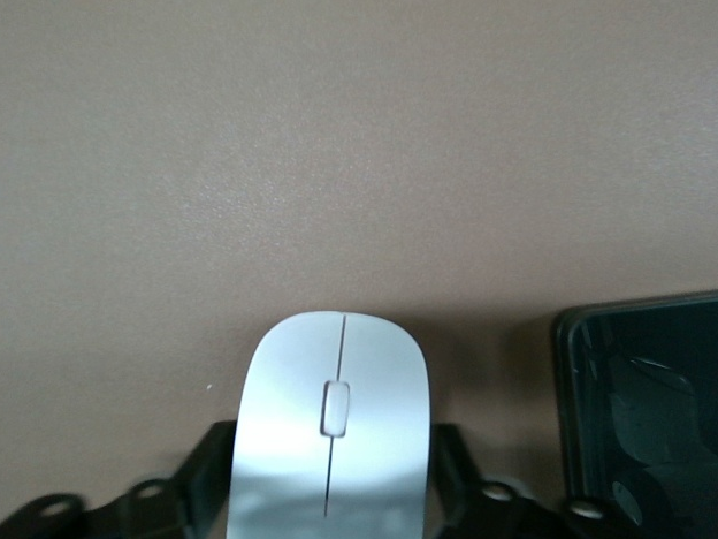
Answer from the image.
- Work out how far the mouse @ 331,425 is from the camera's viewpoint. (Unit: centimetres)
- Around 12.6 centimetres.
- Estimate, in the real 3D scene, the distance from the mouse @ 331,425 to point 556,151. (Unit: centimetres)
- roughly 11.1 centimetres
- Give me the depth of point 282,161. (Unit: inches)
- 5.8 inches.
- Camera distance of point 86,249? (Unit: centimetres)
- It's about 15.0 centimetres away.
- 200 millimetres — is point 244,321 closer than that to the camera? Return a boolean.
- true
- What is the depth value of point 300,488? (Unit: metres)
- I'd estimate 0.123 metres.
